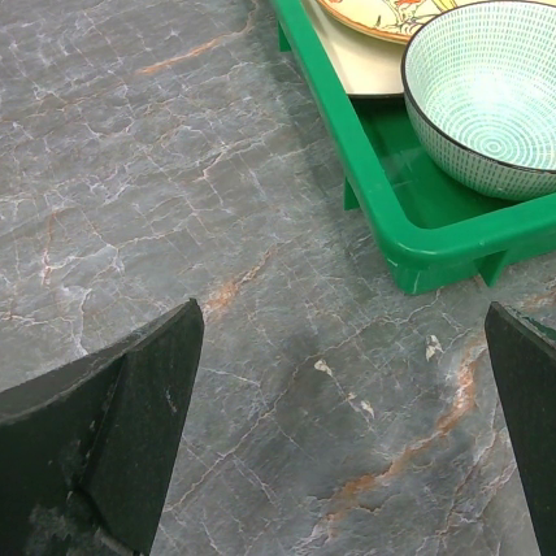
**Question:** Does the green tray at x=441, y=234 come before or after the image centre in a left-to-right scan?
**Answer:** After

**Question:** Would the green tray at x=441, y=234 have to move leftward in the picture to reach its centre?
**Answer:** Yes

